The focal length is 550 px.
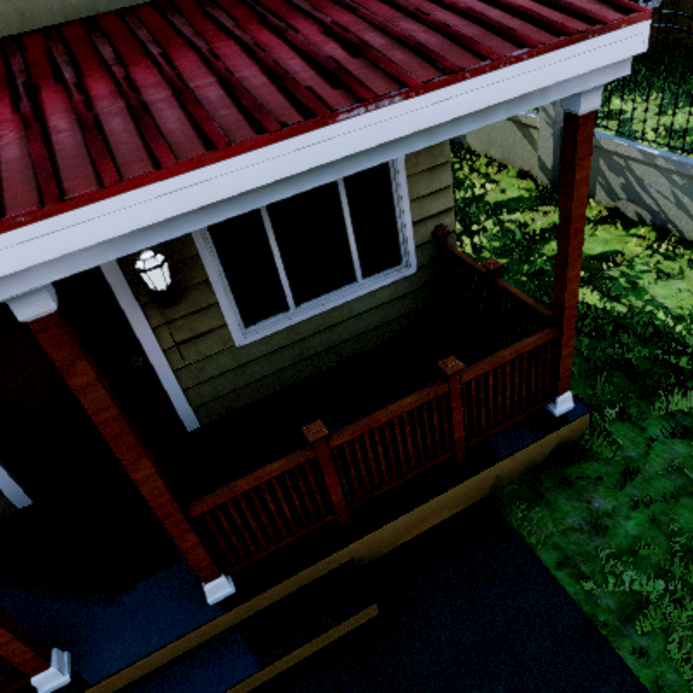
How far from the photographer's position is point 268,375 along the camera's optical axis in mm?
5650

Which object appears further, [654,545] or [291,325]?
[291,325]

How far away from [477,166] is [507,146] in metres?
0.64

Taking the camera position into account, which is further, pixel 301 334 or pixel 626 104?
pixel 626 104

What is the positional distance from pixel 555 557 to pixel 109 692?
11.1 ft

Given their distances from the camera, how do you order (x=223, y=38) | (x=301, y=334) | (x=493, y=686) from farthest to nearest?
1. (x=301, y=334)
2. (x=493, y=686)
3. (x=223, y=38)

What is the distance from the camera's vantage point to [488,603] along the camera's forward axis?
4130 mm

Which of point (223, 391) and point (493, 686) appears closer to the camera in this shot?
point (493, 686)

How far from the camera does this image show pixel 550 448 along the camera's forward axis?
487cm

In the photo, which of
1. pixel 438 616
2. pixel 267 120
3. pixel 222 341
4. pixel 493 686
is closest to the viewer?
pixel 267 120

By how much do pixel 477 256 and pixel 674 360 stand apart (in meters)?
2.99

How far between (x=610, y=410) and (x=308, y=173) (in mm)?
3982

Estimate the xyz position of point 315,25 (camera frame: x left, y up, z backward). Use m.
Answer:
(0.18, 1.85, -3.15)

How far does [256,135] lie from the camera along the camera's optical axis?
2.36m

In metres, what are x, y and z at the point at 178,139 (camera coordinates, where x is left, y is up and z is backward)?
(0.74, 0.92, -2.44)

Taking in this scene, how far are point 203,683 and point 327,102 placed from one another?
3.83m

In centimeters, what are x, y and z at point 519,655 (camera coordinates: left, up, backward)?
(-120, -214, -385)

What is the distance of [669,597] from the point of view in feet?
13.0

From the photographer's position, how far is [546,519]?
4.55 m

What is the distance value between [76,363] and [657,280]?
6.44 metres

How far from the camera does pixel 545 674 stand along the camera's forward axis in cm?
374

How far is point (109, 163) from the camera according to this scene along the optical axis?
231cm

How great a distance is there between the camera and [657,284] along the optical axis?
6.54 m
